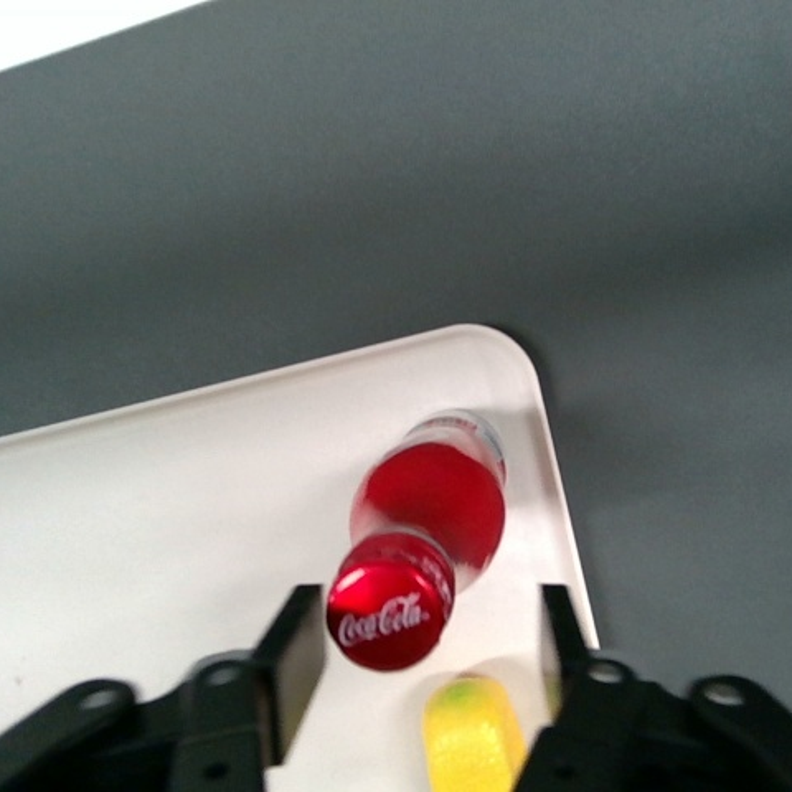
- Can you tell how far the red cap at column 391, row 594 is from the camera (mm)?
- Roughly 140 mm.
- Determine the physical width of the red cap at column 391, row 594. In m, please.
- 0.026 m
